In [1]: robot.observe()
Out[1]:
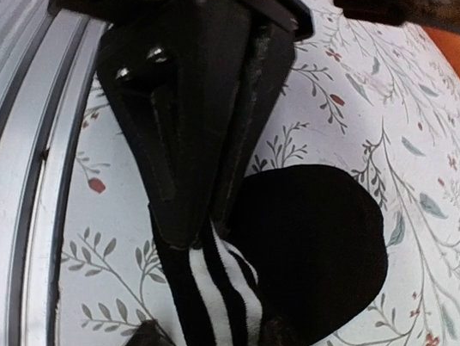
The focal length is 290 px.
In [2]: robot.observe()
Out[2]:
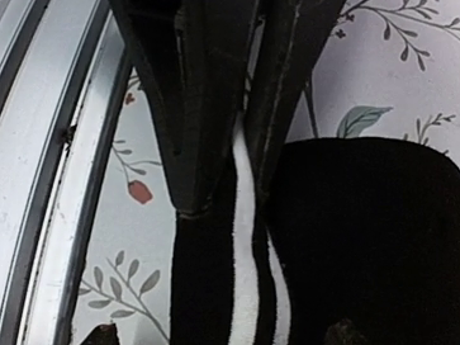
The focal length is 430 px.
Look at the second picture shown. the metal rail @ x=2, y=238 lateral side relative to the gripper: left
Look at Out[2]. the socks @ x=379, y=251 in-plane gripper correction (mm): right by 46, up by 3
